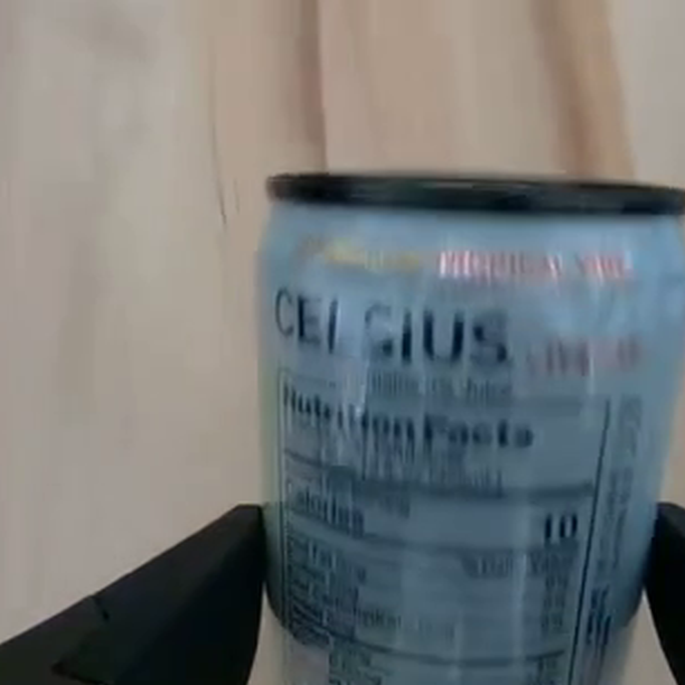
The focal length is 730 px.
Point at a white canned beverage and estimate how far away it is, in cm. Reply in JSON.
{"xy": [477, 301], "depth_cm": 7.4}
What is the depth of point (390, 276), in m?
0.075
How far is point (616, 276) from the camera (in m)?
0.078
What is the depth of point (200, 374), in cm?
20.0
